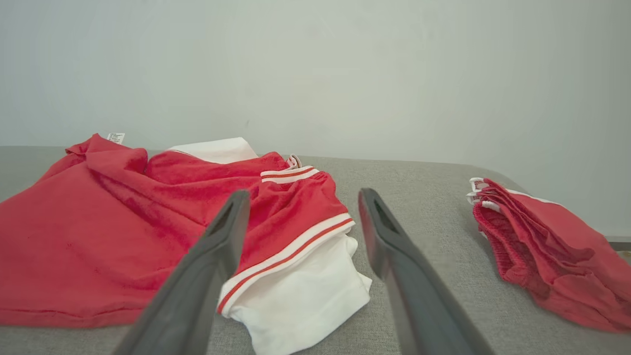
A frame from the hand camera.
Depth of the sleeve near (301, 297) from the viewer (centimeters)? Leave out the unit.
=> 20.2
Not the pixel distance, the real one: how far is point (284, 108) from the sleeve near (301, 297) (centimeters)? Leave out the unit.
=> 49.7
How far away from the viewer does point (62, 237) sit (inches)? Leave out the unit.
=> 9.5
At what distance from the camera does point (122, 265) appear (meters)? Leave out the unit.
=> 0.217
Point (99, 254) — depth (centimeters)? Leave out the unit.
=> 22.5
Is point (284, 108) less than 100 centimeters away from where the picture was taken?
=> yep
